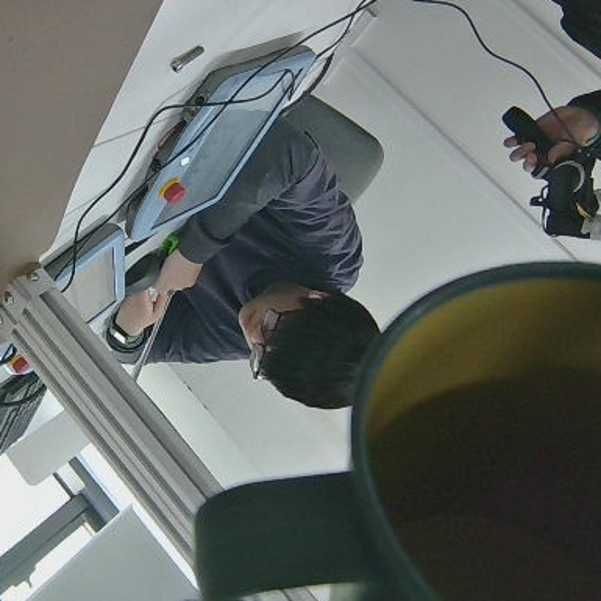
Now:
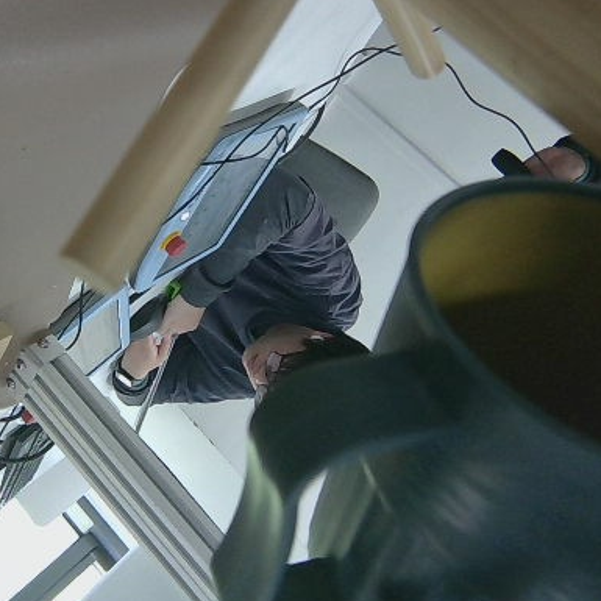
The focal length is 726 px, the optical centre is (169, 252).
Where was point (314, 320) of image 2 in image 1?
[313, 280]
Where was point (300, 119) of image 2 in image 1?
[307, 65]
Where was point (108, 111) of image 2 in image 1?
[105, 7]
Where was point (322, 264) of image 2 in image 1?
[323, 222]
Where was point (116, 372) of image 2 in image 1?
[110, 328]
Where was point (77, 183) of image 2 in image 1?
[70, 92]
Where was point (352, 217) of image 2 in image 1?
[355, 177]
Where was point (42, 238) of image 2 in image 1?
[32, 153]
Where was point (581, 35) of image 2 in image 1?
out of view
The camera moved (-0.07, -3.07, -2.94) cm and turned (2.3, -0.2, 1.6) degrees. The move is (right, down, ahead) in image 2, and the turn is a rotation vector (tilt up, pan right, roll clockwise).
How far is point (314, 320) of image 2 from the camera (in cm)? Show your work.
In image 1: (313, 280)
Lens distortion: small
With the camera's turn undone = (313, 280) rotated by (-2.3, 0.2, -1.6) degrees = (317, 305)
Parallax in y = 305 − 320 = -15 px
Pixels from centre = 305 − 252 = 53 px
Depth = (focal length × move down − pixels from centre × move ahead) / parallax = (726 × (-3.07) − 53 × (-2.94)) / (-15) = (-2228.82 − (-155.82)) / (-15) = -2073 / (-15) = 138.2 cm
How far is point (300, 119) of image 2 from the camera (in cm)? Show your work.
In image 1: (307, 65)
Lens distortion: small
With the camera's turn undone = (307, 65) rotated by (-2.3, 0.2, -1.6) degrees = (303, 92)
Parallax in y = 92 − 119 = -27 px
Pixels from centre = 92 − 252 = -160 px
Depth = (focal length × move down − pixels from centre × move ahead) / parallax = (726 × (-3.07) − (-160) × (-2.94)) / (-27) = (-2228.82 − 470.4) / (-27) = -2699.22 / (-27) = 100.0 cm
